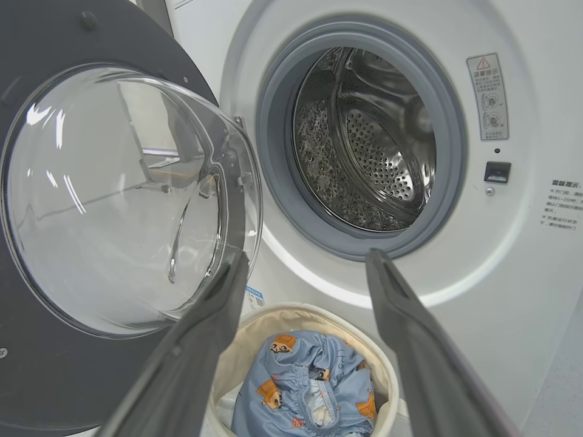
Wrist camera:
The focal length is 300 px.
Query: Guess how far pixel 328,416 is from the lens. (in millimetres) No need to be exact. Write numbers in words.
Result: Three hundred ninety-two millimetres.
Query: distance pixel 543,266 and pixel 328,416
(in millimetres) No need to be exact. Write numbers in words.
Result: Three hundred seventeen millimetres.
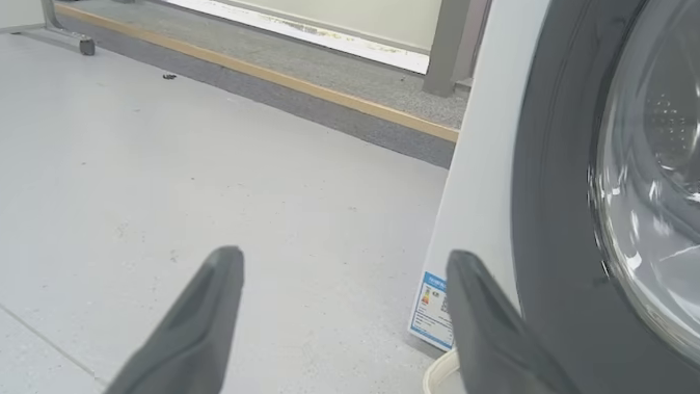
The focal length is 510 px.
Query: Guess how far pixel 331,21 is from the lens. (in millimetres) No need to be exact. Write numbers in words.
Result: One thousand seven hundred eleven millimetres.
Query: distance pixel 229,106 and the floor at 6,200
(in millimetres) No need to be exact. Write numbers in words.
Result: Seven hundred five millimetres.
